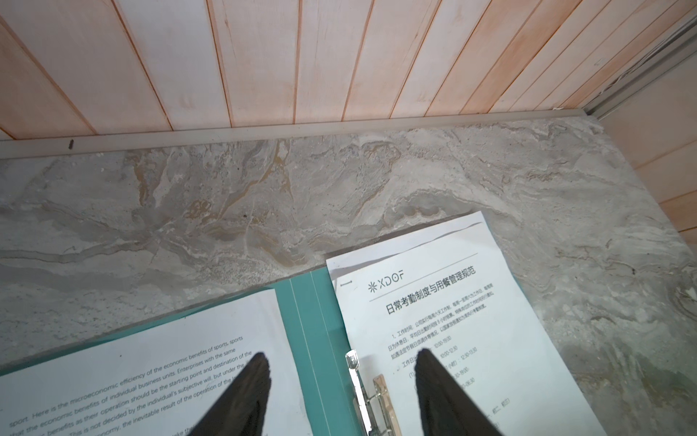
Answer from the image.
Input: How far does the camera sit from the metal clip seen at (x=360, y=392)? A rough figure will do.
Output: about 207mm
Input: How far does the camera sit from pixel (x=513, y=88)? A rough figure will do.
Output: about 401mm
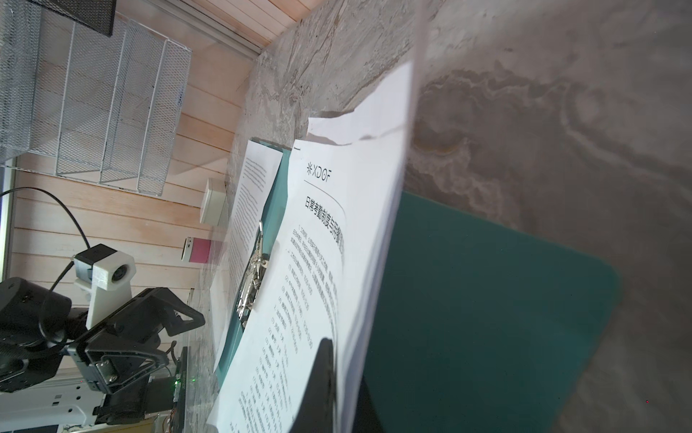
Input: How far does the camera sit from pixel (x=261, y=344)? A rough figure will do.
Output: about 216mm
Input: How far does the camera sit from the bare teal cover seen at (x=468, y=300)? A rough figure will do.
Output: about 88mm
